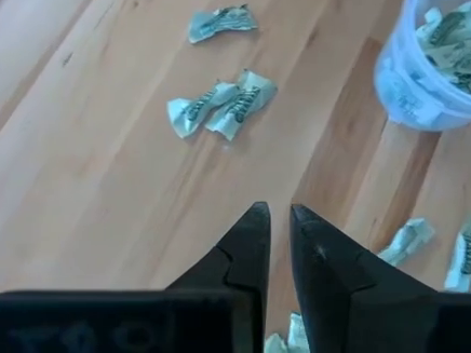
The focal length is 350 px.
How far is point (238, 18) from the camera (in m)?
0.30
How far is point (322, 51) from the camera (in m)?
0.29
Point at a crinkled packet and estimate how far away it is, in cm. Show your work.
Location: (187, 111)
Edges: (171, 121), (233, 96)
Span in the image = √((233 − 171)² + (121 − 96)²) = 67 px
Physical span ≈ 5.2 cm
Depth = focal length × physical span ÷ span in the image = 350 × 5.2 ÷ 67 = 27.2 cm
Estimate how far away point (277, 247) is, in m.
0.26
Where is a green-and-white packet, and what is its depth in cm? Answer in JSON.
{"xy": [256, 86], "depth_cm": 27.7}
